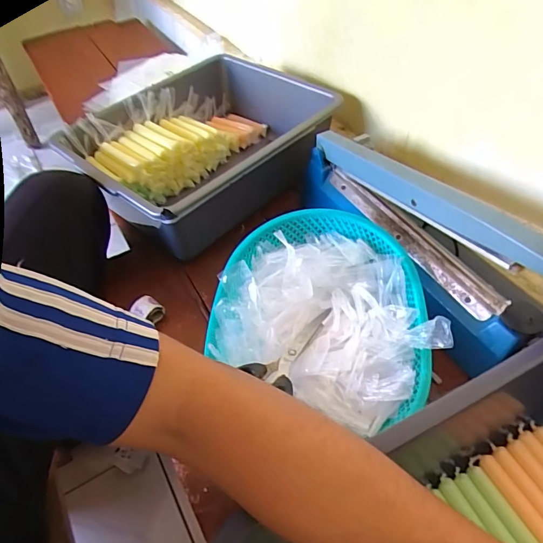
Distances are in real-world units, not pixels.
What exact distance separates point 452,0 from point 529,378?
0.622m

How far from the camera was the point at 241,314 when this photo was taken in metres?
0.485

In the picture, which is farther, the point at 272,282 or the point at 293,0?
the point at 293,0

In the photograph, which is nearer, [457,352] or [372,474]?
[372,474]

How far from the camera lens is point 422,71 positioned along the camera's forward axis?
3.094 feet

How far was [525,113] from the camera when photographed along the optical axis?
1.101m

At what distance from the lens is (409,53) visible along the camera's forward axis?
84.7cm

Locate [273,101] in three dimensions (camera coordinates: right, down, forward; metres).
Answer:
(0.005, -0.325, 0.825)

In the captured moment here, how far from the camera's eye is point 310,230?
0.575 metres

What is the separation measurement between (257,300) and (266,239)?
0.303ft

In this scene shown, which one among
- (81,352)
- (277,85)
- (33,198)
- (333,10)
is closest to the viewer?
(81,352)

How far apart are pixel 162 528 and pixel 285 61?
972 mm

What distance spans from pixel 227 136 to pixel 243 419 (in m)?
0.634

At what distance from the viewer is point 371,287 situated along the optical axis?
52.8 cm

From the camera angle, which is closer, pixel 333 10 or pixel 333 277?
pixel 333 277

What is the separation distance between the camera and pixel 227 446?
0.267m

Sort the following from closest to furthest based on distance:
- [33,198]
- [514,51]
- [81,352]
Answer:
[81,352] → [33,198] → [514,51]

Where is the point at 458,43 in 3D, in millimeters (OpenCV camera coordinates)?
(380, -463, 879)

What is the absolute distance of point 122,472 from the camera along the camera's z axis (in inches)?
29.70

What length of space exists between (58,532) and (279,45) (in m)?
0.987

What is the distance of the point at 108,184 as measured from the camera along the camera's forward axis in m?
0.595

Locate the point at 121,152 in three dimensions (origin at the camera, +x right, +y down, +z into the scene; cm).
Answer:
(-24.6, -19.5, 70.9)

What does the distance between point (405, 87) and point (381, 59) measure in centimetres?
15.5
